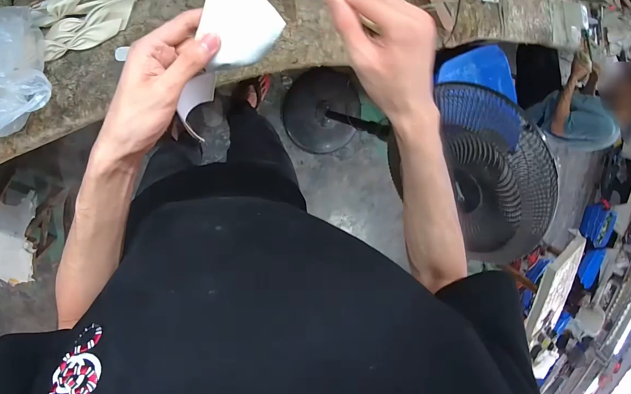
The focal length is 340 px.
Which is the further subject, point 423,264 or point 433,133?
point 423,264

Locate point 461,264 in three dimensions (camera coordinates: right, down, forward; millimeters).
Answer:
(193, 84, 402)

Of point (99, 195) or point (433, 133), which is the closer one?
point (99, 195)

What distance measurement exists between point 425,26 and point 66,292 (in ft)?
1.468

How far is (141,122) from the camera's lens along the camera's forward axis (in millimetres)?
227

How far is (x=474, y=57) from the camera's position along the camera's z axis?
53.93 inches

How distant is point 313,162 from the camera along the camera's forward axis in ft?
5.232

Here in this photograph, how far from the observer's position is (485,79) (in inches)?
54.53

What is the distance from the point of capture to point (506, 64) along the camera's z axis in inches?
51.81

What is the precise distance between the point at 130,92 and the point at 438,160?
0.284 metres

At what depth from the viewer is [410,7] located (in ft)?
0.794

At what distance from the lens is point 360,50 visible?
25.4 cm

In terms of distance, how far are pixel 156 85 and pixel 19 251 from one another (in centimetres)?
102.8

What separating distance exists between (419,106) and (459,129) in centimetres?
38.1

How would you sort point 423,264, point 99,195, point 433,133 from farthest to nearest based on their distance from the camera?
point 423,264 > point 433,133 > point 99,195

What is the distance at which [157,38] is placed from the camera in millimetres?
221

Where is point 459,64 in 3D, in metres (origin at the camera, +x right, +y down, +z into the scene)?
(0.689, -0.591, 1.362)

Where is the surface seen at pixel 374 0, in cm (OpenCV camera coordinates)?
(5.5, -15.7, 23.8)

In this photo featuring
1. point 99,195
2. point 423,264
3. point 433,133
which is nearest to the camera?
point 99,195

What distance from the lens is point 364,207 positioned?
1.856 meters

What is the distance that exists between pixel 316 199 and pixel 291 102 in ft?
1.627

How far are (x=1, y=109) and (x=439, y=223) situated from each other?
2.303ft
